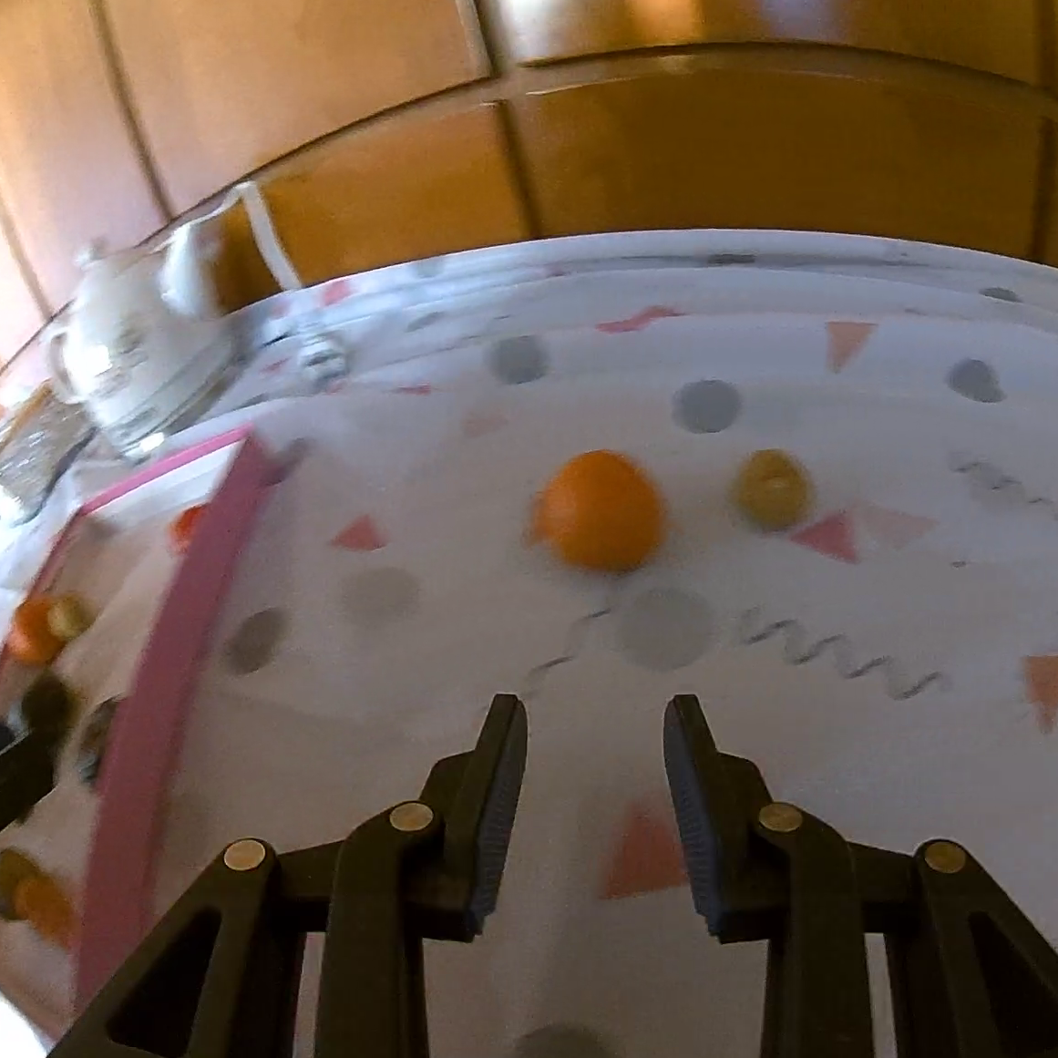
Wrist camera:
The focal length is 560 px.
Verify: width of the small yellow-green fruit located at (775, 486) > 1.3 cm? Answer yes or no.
Yes
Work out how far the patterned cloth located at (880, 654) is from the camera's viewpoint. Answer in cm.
About 15.2 cm from the camera.
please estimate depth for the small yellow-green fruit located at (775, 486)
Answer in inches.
Maybe 7.1 in.
